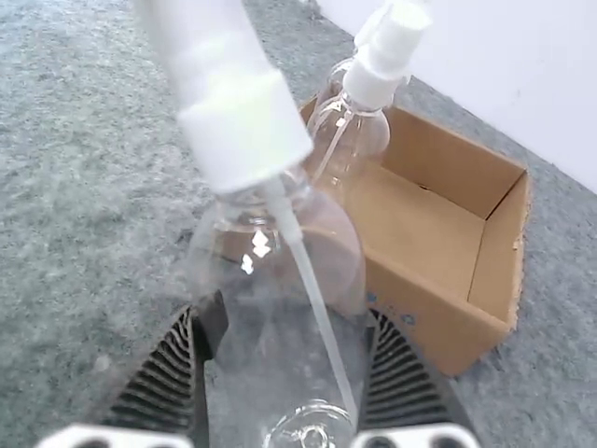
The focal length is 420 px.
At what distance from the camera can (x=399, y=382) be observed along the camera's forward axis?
0.094 meters

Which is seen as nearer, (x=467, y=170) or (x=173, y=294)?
(x=173, y=294)

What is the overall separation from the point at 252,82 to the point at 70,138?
25.0 cm

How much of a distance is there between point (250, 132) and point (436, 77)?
456 millimetres

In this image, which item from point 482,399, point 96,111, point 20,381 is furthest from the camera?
point 96,111

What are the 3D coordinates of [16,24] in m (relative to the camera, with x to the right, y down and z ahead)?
(-0.247, -0.170, 0.354)

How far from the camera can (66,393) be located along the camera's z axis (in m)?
0.177

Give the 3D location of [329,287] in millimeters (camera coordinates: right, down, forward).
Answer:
(5, 15, 100)

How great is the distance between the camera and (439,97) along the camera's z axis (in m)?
0.474

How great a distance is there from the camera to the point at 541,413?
9.08 inches

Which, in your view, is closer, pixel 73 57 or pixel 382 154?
pixel 382 154

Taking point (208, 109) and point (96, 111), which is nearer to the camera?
point (208, 109)

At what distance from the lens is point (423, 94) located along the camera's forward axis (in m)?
0.468

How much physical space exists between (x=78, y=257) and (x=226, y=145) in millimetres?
179

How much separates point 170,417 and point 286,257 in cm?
4.0

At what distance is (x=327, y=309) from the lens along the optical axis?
0.101 metres

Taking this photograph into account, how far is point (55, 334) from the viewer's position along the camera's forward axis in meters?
0.192

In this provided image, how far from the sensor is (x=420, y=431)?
0.266ft

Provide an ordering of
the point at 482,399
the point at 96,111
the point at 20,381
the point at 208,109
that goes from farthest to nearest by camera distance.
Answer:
the point at 96,111 > the point at 482,399 > the point at 20,381 > the point at 208,109

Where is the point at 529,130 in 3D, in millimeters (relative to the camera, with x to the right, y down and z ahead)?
(229, -98, 436)

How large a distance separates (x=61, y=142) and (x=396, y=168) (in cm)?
24.3

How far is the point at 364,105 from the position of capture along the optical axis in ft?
0.618

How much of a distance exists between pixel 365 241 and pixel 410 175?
0.289ft
